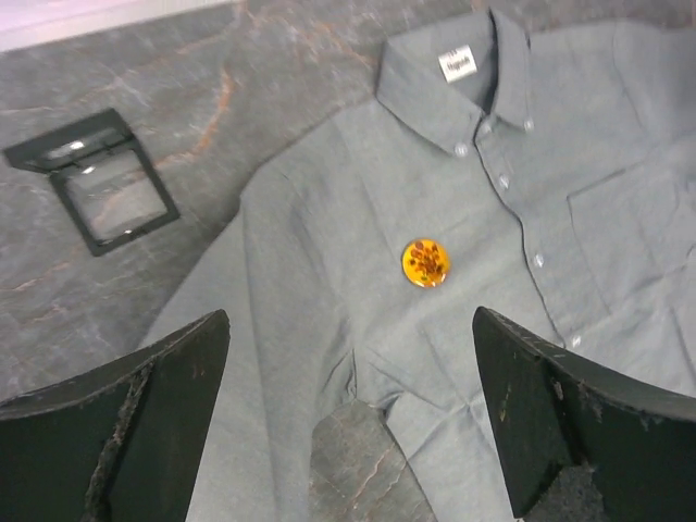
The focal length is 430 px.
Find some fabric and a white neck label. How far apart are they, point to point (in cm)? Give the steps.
Fabric: pixel (545, 165), depth ≈ 43.1 cm
White neck label: pixel (458, 64), depth ≈ 41.5 cm
Gap in the image plane ≈ 13.3 cm
Depth gap = 43.1 − 41.5 = 1.6 cm
Total distance = √(gap in the image plane² + depth gap²) = √(13.3² + 1.6²) = 13.4 cm
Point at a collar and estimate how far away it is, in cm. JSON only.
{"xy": [419, 97], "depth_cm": 38.9}
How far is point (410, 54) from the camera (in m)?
0.40
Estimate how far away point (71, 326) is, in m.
0.32
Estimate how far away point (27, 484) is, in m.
0.06
